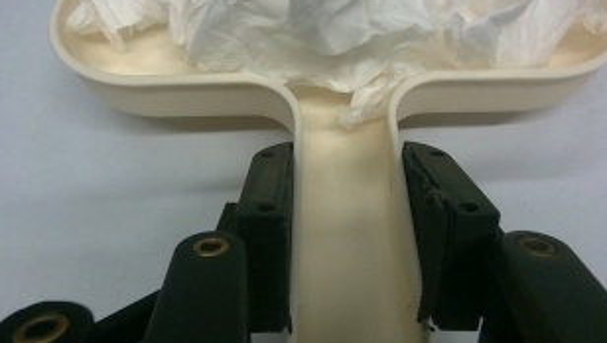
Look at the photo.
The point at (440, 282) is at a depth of 7.5 centimetres.
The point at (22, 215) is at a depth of 13.8 centimetres.
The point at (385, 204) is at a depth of 9.8 centimetres.
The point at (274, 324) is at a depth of 7.6 centimetres.
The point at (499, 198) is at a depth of 12.9 centimetres.
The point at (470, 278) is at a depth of 7.4 centimetres.
